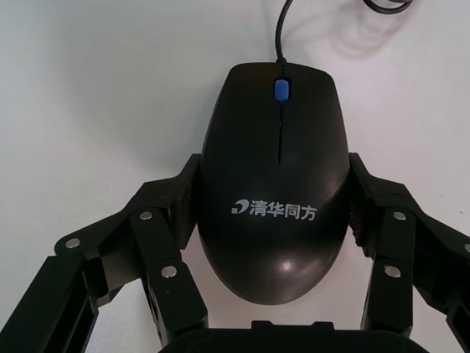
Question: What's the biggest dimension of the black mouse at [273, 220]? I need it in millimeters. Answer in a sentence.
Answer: A ruler laid along the black mouse at [273, 220] would read about 94 millimeters.

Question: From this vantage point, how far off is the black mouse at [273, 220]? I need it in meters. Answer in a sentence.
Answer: The depth of the black mouse at [273, 220] is 0.121 meters.

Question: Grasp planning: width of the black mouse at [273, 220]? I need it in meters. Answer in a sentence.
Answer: The width of the black mouse at [273, 220] is 0.051 meters.

